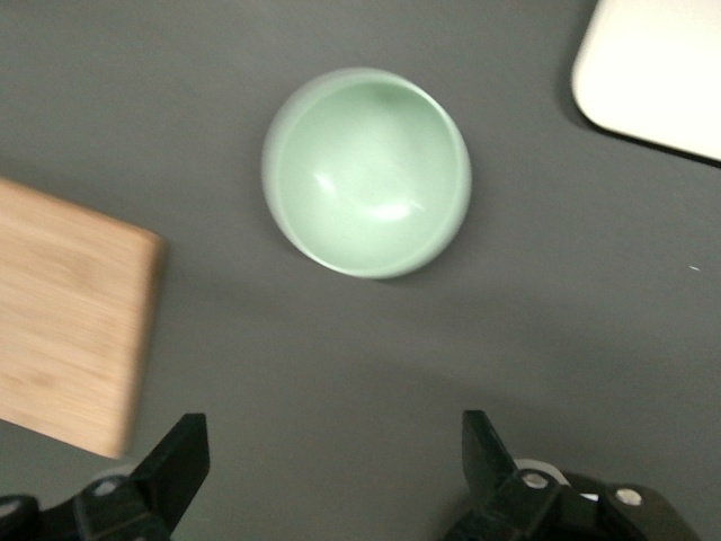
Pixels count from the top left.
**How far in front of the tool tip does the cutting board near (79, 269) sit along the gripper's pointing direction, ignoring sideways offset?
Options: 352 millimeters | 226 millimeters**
226 millimeters

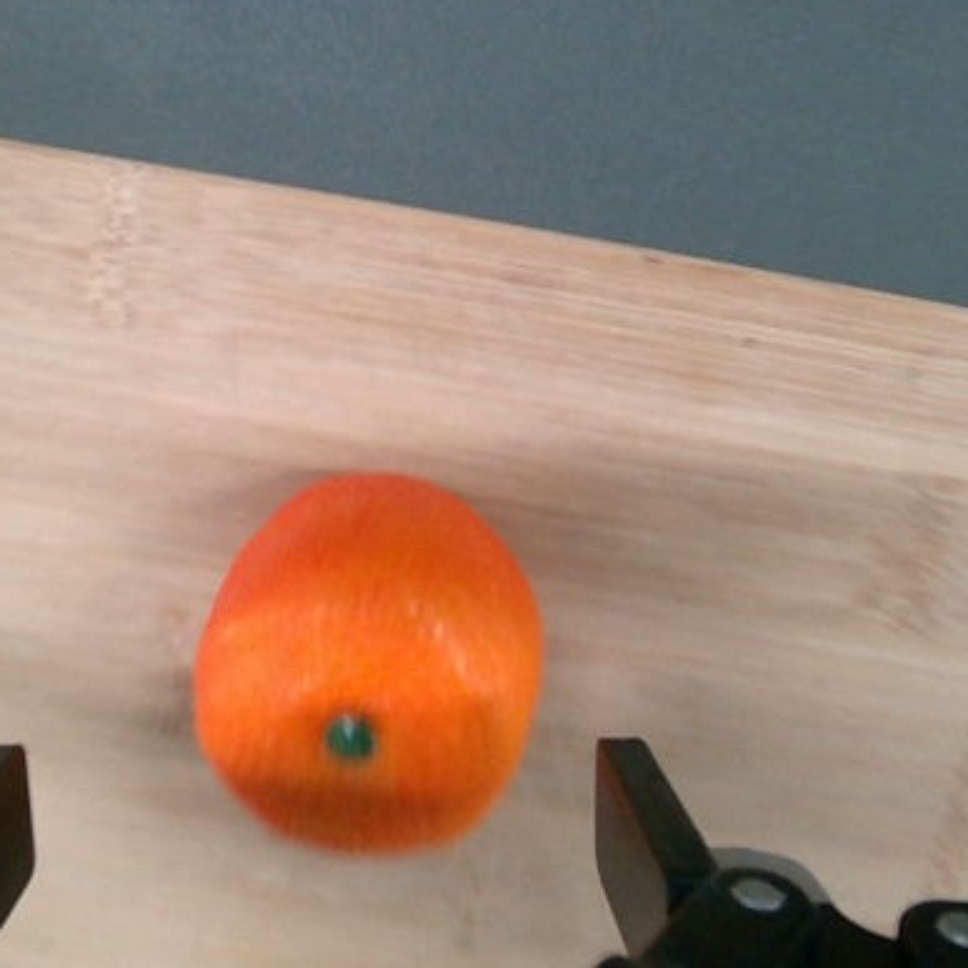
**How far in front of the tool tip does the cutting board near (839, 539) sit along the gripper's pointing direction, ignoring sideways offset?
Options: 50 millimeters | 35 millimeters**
50 millimeters

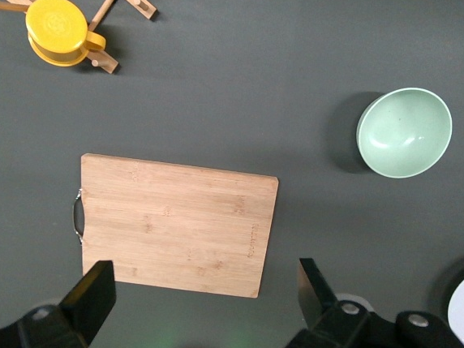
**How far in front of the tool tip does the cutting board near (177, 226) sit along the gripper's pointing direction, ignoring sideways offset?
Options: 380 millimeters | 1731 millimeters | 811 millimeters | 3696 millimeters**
380 millimeters

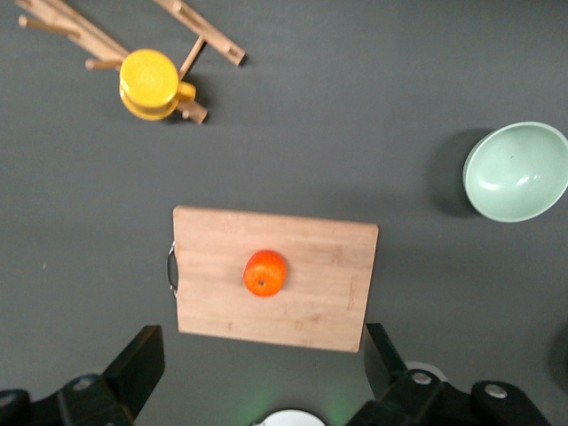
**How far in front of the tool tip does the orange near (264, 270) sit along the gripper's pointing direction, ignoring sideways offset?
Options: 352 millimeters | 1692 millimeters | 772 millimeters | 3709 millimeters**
352 millimeters

